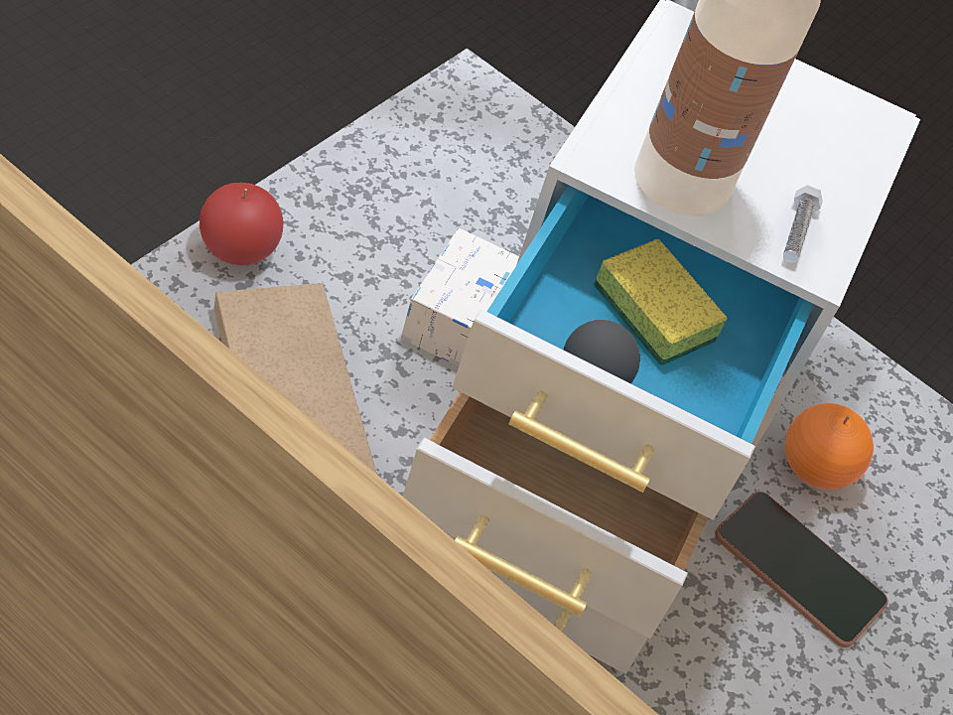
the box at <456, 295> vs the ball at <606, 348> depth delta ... 26 centimetres
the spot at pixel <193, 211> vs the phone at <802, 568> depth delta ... 132 centimetres
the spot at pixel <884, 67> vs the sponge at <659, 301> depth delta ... 208 centimetres
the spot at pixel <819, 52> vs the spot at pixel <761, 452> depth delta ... 185 centimetres
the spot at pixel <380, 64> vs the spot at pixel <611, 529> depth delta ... 177 centimetres
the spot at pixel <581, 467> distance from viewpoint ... 124 centimetres
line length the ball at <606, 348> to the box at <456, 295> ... 29 centimetres
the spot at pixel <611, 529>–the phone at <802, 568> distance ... 22 centimetres
